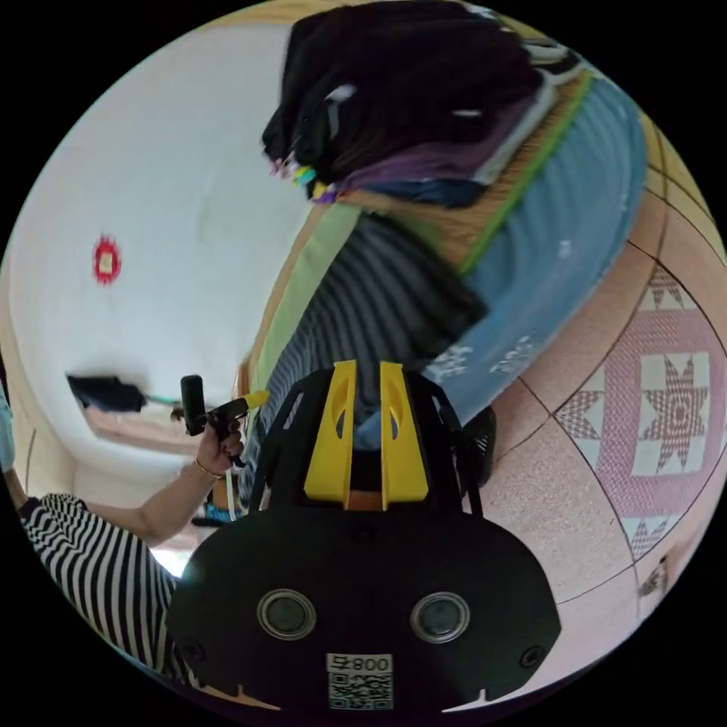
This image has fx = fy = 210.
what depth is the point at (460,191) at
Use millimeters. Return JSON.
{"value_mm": 286}

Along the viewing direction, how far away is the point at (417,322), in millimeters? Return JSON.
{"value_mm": 347}

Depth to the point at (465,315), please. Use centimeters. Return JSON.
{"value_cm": 29.5}

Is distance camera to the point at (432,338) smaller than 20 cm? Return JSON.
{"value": false}

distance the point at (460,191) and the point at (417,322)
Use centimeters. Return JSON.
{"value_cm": 26.7}

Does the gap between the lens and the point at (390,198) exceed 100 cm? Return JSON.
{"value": false}

